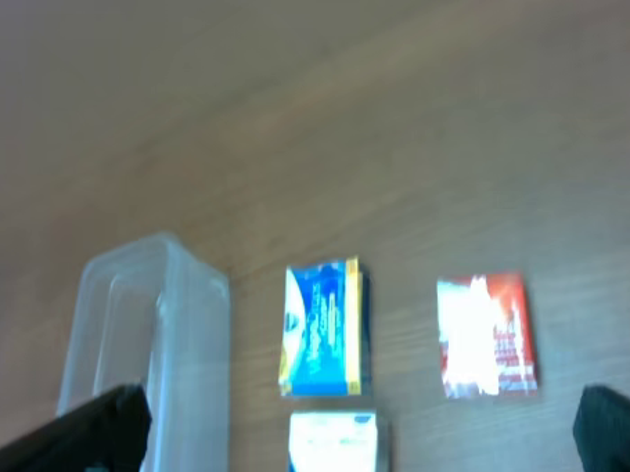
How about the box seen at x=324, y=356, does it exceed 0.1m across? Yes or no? No.
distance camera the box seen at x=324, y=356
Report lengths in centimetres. 40.9cm.
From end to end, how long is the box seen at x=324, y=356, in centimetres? 12.7cm.
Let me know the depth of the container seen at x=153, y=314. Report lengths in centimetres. 54.4cm.
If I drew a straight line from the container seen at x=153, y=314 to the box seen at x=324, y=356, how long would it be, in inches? 10.1in.
